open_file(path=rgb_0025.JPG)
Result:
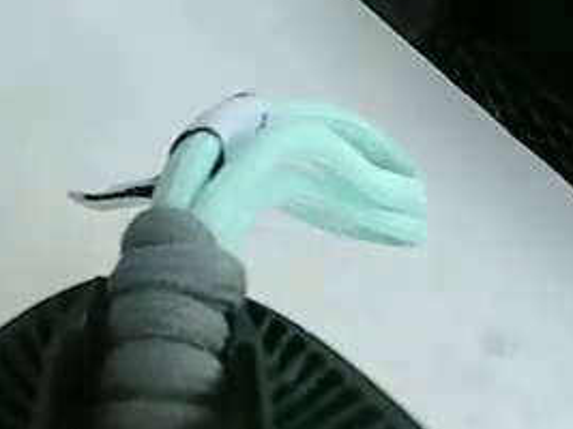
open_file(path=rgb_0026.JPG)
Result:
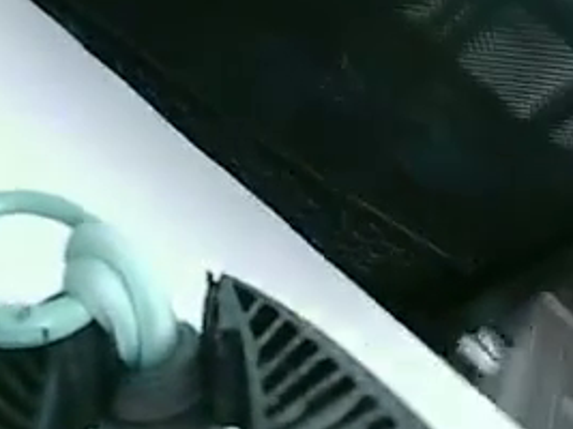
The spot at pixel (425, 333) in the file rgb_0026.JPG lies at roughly 0.737 m from the camera.
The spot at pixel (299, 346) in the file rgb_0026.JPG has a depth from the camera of 0.122 m.
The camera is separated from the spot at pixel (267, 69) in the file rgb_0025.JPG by 0.469 m.
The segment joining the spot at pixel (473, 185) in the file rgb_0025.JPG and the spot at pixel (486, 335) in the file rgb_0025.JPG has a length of 0.078 m.
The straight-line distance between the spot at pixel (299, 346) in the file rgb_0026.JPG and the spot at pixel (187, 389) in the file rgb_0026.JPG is 0.020 m.
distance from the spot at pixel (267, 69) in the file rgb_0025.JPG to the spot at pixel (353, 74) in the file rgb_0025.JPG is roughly 0.045 m
